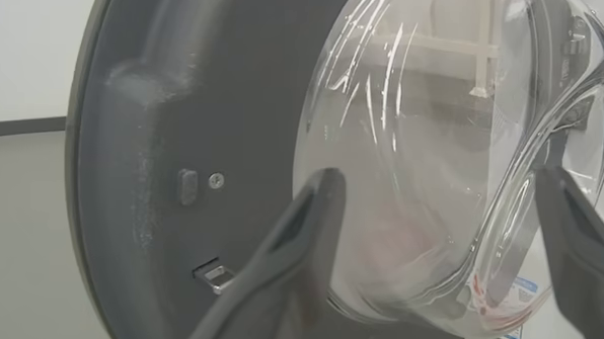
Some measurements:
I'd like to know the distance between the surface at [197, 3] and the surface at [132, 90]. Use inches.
1.8 in

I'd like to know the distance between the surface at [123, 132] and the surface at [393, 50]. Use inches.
5.4 in

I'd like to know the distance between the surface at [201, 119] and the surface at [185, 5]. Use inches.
2.0 in

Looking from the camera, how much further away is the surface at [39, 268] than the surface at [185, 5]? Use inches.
36.6 in

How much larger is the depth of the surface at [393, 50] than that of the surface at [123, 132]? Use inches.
1.4 in

